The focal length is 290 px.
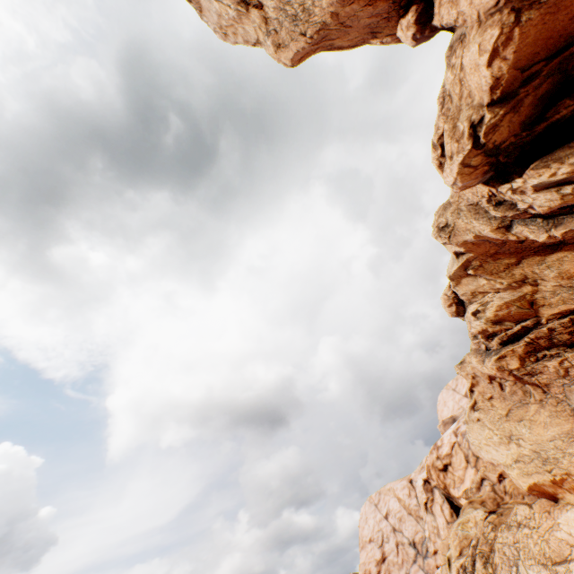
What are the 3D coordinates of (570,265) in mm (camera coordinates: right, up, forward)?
(19271, 1431, 19484)

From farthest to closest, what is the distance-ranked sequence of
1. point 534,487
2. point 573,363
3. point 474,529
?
point 474,529, point 534,487, point 573,363

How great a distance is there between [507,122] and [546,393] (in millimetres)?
28813

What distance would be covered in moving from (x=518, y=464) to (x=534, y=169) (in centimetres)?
3545

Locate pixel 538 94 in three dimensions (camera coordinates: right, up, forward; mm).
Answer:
(9101, 6960, 10383)

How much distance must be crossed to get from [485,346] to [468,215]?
1712 cm

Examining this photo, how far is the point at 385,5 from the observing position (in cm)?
1371

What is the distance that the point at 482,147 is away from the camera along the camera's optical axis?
1217 centimetres

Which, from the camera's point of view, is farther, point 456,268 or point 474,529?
point 474,529

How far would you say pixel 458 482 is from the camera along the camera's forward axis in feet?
165

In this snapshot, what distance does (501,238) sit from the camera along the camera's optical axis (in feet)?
60.3

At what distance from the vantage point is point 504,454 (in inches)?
1335

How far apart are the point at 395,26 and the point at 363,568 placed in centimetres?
10248

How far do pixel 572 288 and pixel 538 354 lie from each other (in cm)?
751

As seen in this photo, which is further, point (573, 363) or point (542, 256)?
point (573, 363)

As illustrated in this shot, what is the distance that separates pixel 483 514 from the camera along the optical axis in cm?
3644

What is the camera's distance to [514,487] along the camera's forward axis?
37.9 m

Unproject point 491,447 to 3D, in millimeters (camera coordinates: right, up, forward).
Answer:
(25394, -20036, 35719)

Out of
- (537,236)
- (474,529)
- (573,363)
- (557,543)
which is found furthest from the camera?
(474,529)

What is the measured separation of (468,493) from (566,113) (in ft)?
174

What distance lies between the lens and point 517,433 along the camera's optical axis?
31.9 meters

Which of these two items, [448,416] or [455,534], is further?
[448,416]

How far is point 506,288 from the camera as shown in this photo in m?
24.5
